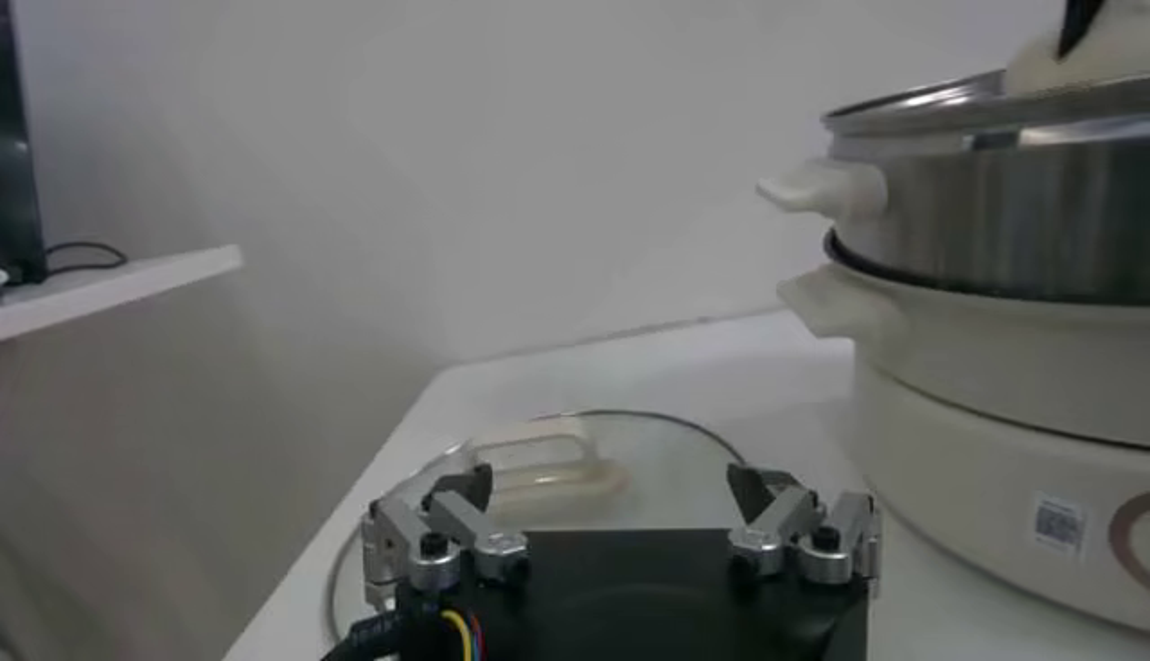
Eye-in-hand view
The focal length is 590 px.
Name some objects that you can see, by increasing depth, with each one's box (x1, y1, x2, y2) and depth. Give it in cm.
- stainless steel steamer pot: [760, 72, 1150, 305]; 22.6 cm
- white electric cooker: [760, 72, 1150, 630]; 23.1 cm
- white shelf: [0, 246, 243, 339]; 36.6 cm

